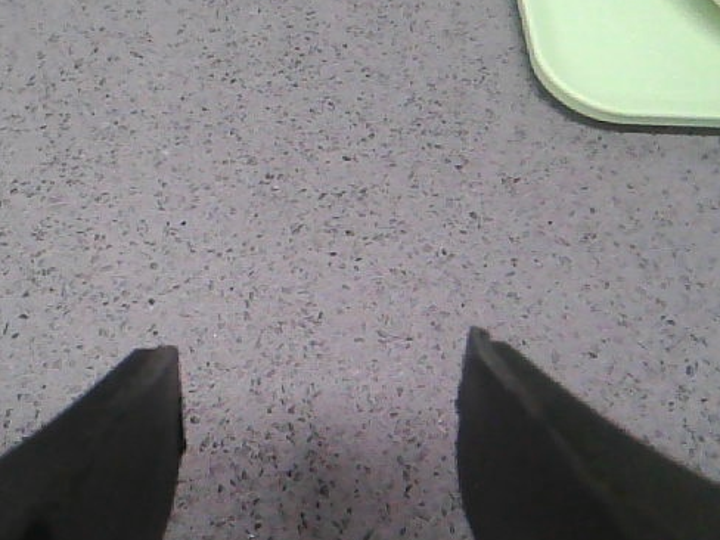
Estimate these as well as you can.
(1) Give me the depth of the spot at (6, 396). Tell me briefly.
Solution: Maybe 0.221 m.
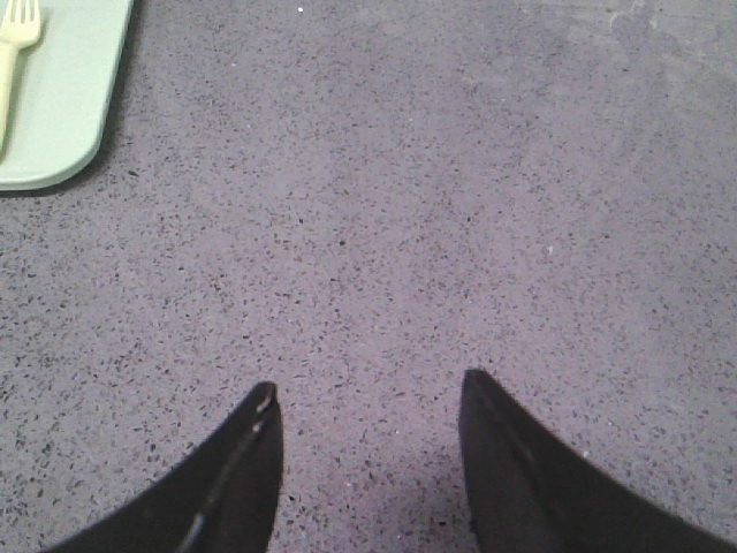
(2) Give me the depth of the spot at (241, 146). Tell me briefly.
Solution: Maybe 0.340 m.
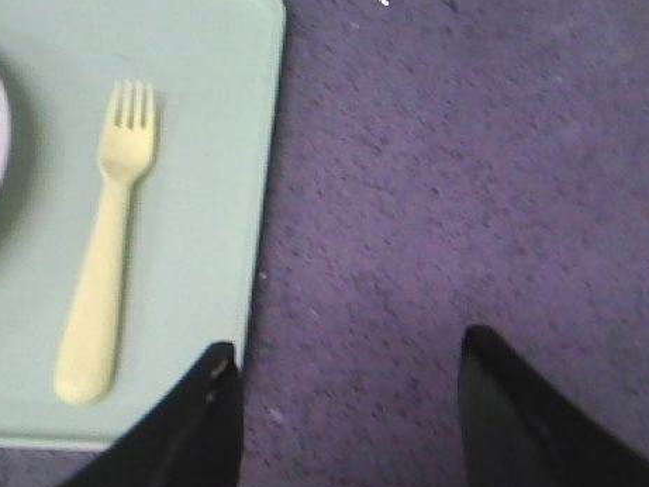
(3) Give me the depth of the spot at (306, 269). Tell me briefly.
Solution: Maybe 0.333 m.
